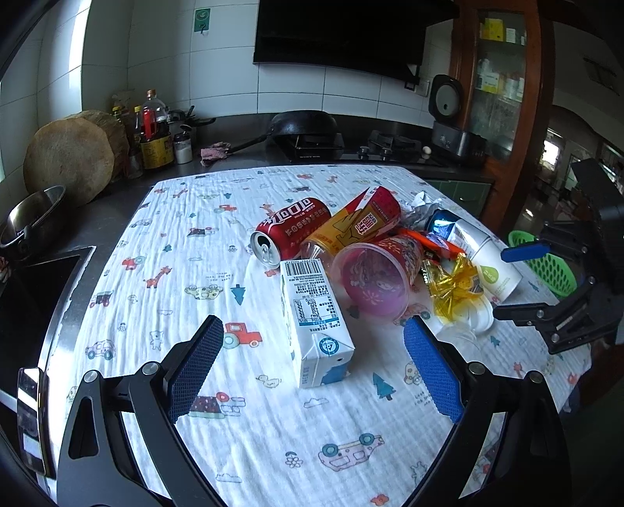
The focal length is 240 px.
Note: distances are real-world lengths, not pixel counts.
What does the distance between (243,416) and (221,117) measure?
115.9 cm

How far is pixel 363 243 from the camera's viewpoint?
0.751ft

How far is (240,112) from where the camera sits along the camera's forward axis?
0.977 metres

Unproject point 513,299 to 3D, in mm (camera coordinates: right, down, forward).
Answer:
(324, 78, 286)

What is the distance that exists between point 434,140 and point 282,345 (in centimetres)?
133.0

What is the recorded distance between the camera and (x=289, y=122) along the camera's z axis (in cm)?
83.7

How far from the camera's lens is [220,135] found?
990 millimetres

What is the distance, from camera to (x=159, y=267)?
0.303m

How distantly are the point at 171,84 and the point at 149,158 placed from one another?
48.1 centimetres

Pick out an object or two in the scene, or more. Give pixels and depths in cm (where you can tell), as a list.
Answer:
- tablecloth (163, 249): 33.5 cm
- glossy metal red can (291, 230): 29.1 cm
- chopping block (68, 159)
- milk carton (316, 324): 18.2 cm

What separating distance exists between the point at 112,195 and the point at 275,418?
742 mm

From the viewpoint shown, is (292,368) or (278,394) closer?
(278,394)

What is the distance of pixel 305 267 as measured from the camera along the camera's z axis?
22.9 cm

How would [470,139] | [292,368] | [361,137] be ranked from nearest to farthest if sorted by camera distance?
[292,368] → [470,139] → [361,137]

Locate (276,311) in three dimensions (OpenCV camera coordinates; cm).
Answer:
(-4.2, 6.7, 26.4)

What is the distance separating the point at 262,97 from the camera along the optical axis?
3.141 feet

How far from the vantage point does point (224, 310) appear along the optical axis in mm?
258

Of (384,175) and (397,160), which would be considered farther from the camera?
(397,160)
